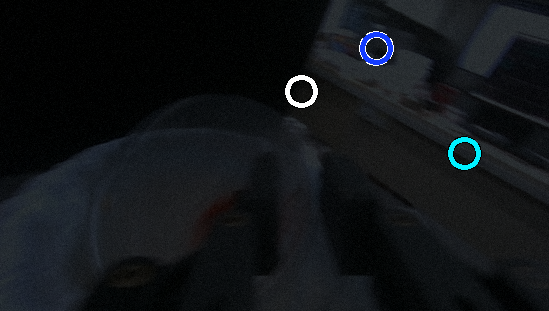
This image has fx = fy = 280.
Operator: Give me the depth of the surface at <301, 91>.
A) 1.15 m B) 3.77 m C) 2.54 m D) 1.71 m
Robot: D
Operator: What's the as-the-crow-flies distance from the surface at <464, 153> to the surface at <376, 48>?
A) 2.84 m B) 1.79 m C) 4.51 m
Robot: A
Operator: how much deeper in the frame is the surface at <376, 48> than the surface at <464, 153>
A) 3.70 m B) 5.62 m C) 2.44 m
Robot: C
